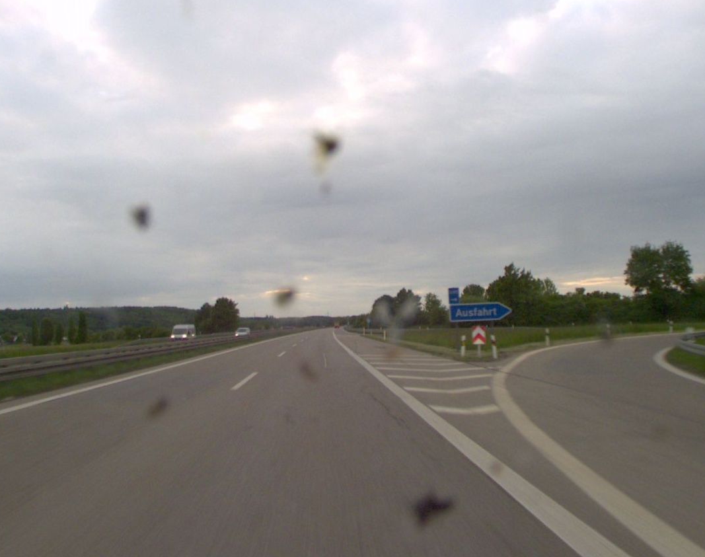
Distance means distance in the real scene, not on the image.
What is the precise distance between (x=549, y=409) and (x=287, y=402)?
4951mm

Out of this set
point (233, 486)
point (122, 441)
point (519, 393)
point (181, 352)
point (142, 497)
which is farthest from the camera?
point (181, 352)

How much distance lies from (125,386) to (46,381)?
2338 millimetres

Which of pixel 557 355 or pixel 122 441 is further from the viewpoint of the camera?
pixel 557 355

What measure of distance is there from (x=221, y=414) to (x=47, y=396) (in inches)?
235

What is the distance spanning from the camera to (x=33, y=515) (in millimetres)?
4905

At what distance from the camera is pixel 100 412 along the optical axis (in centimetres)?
1138

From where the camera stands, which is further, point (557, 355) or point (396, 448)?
point (557, 355)

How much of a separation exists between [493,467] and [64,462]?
476 centimetres

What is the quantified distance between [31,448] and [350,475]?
4.44 meters

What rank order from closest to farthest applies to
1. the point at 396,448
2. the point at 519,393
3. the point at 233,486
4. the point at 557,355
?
the point at 233,486 < the point at 396,448 < the point at 519,393 < the point at 557,355

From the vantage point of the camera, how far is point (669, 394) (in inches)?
528

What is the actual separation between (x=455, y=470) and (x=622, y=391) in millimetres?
8833

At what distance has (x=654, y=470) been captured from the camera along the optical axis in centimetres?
646

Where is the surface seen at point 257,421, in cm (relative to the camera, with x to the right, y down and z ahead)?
(-158, 228, 1009)

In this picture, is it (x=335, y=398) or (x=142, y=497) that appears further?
(x=335, y=398)

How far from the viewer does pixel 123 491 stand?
5.70 metres

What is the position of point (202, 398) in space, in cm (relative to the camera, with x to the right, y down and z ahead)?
(-325, 255, 1331)

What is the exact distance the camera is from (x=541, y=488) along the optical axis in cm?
584

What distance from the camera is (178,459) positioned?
7.10 meters

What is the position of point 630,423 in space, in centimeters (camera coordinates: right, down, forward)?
(401, 212, 953)

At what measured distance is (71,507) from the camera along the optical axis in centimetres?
519

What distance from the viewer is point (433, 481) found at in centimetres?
612
